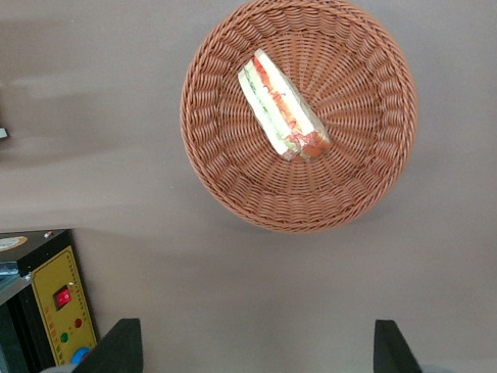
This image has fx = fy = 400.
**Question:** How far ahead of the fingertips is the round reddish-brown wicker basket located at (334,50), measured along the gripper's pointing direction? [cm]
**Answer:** 37.1 cm.

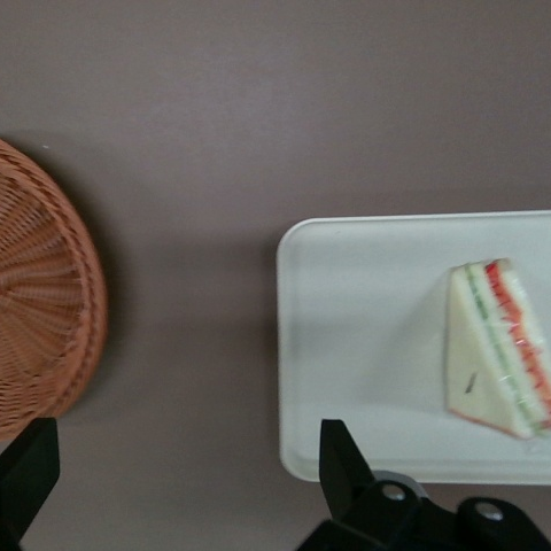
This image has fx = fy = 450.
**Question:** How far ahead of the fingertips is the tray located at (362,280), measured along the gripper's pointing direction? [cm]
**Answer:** 24.7 cm.

